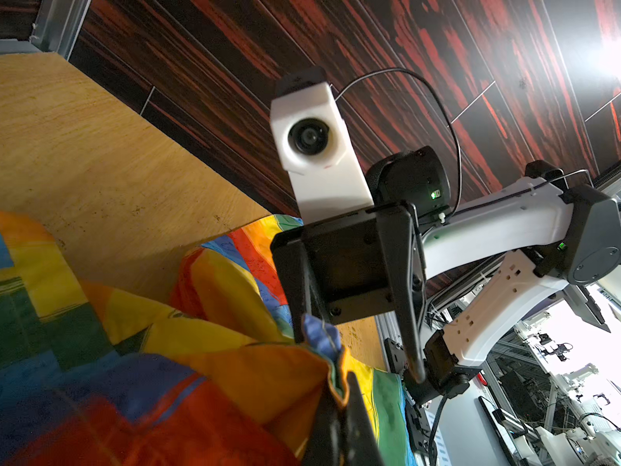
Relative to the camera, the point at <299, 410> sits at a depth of 7.3cm.
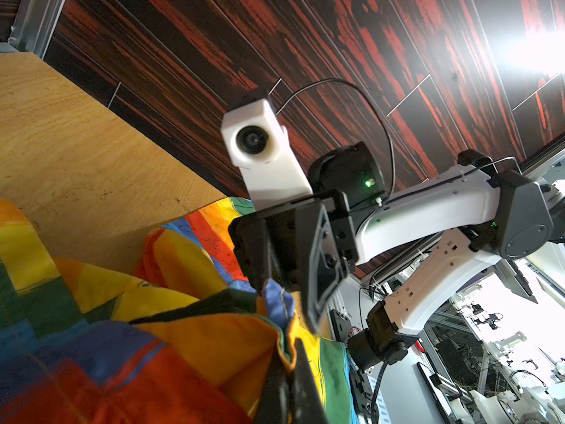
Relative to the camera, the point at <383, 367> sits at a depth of 43.0cm.
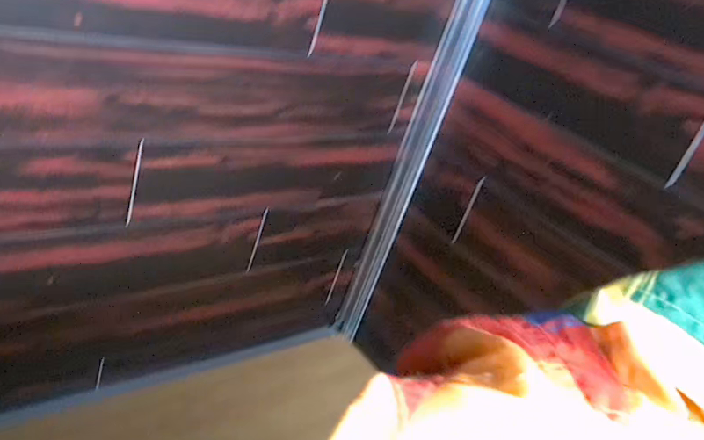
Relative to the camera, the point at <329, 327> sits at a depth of 115.4cm.
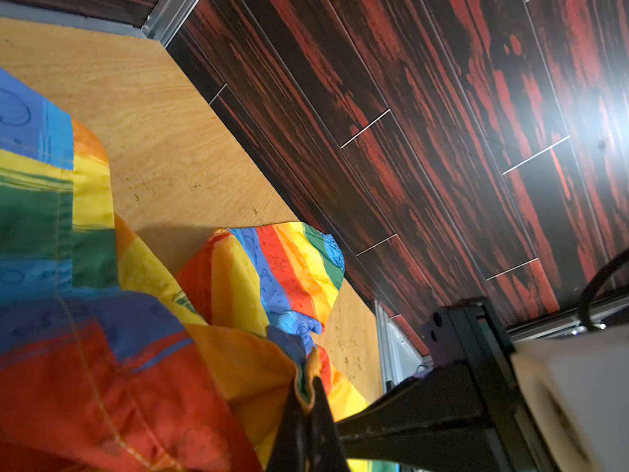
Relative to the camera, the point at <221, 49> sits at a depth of 47.6cm.
